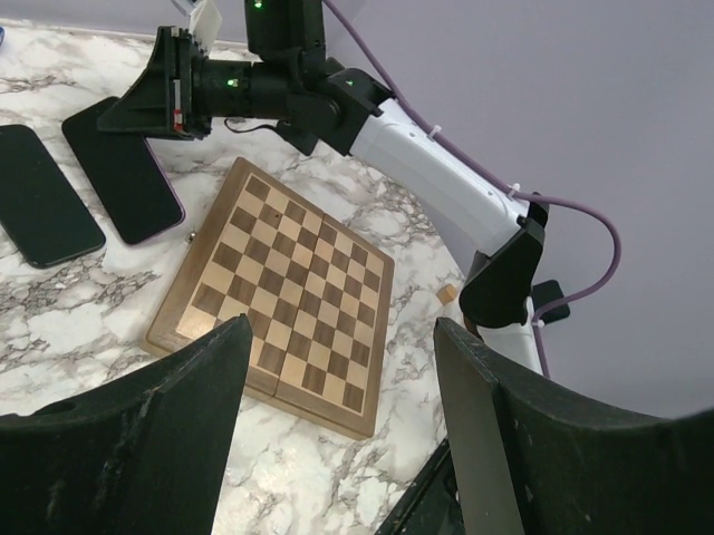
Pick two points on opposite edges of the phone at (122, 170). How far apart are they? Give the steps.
Actual size ≈ 15.7 cm
Edges: (88, 108), (158, 234)
Size in pixels = sqrt((158 - 88)^2 + (234 - 108)^2) = 144 px
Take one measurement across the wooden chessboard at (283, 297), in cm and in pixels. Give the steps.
Actual size ≈ 28.5 cm
Edges: (189, 251), (384, 348)
Size in pixels = sqrt((384 - 189)^2 + (348 - 251)^2) = 218 px
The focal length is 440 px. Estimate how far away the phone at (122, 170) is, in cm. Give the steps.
Distance = focal length * actual size / size in pixels = 440 * 15.7 / 144 = 48.0 cm
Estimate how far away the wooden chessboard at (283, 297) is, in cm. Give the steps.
Distance = focal length * actual size / size in pixels = 440 * 28.5 / 218 = 57.5 cm
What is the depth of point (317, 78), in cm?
42.8
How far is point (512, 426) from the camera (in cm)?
7.7
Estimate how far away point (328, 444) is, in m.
0.515
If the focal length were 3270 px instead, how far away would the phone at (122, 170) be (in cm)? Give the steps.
Distance = focal length * actual size / size in pixels = 3270 * 15.7 / 144 = 356.5 cm
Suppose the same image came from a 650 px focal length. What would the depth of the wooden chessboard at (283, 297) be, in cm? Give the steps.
Distance = focal length * actual size / size in pixels = 650 * 28.5 / 218 = 85.0 cm
